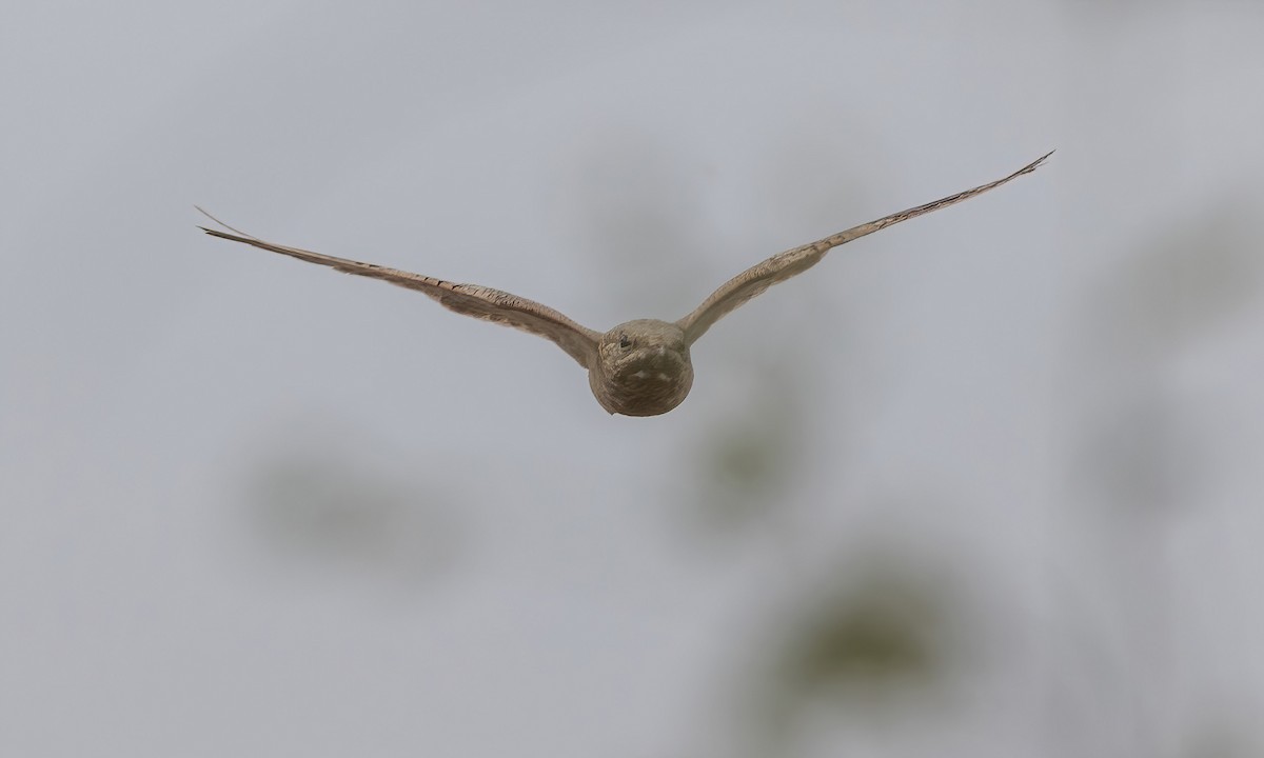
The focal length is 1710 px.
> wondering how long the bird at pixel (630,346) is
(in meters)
About 0.53 m
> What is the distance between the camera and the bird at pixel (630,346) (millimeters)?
About 1036 mm
